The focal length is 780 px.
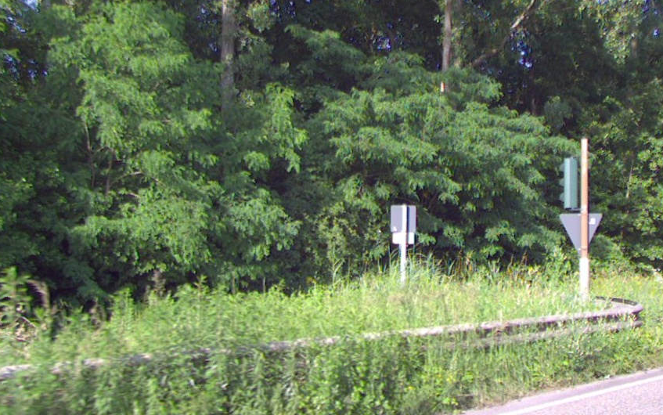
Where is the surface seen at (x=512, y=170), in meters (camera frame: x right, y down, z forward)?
(7.57, -1.48, 32.89)

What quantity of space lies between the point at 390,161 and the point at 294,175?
4.05 metres

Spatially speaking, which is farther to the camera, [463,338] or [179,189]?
[179,189]

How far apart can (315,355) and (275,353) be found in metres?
0.35

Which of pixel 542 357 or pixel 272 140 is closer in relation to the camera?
pixel 542 357

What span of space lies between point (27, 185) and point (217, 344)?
39.5 ft

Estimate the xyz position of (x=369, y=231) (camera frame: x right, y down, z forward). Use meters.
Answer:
(1.29, 0.79, 26.13)

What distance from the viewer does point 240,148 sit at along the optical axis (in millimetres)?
22841

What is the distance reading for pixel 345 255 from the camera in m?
26.5

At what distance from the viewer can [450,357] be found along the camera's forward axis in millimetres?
7761

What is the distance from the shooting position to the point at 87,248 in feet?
68.5

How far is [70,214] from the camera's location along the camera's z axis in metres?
19.1

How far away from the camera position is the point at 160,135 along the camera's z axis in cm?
1950

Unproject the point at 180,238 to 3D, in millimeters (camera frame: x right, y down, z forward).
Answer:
(-3787, 751, 19334)

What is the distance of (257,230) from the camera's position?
2075 centimetres

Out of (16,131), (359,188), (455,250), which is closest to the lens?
(16,131)

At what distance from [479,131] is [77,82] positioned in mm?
12882

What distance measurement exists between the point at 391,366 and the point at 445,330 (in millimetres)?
1030

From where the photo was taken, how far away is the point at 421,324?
25.3 ft

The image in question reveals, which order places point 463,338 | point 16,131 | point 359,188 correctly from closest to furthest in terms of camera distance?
point 463,338 < point 16,131 < point 359,188

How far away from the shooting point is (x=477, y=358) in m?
8.13

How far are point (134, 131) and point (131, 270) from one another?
331 centimetres

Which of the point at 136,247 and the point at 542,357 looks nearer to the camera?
the point at 542,357
